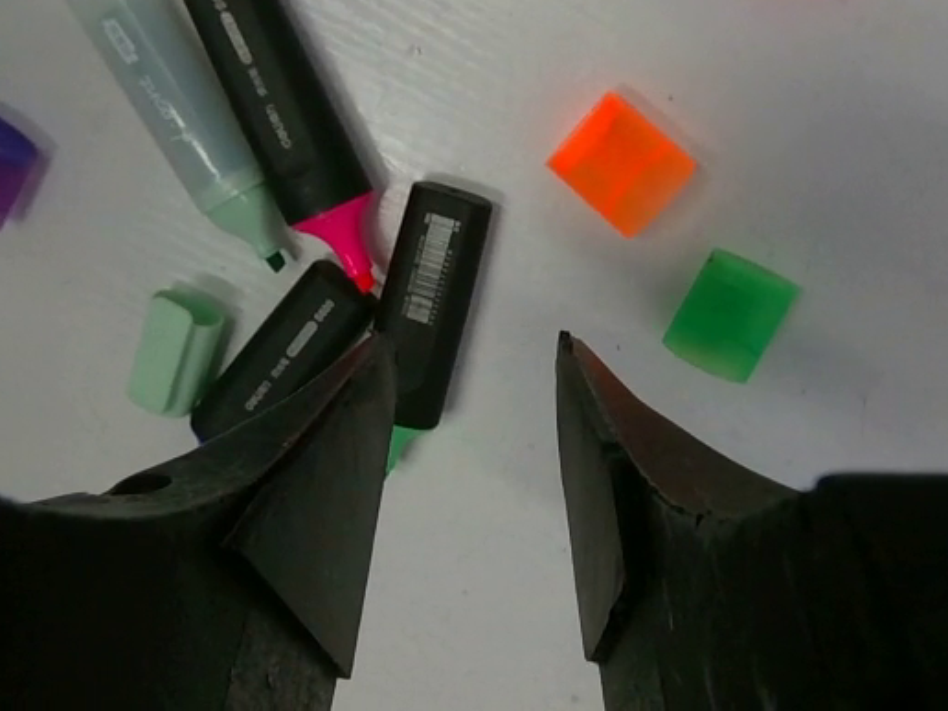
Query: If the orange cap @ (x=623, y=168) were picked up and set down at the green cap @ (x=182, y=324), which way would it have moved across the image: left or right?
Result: left
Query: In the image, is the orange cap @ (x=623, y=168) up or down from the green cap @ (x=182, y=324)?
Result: up
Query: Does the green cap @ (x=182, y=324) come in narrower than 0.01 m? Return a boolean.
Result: False
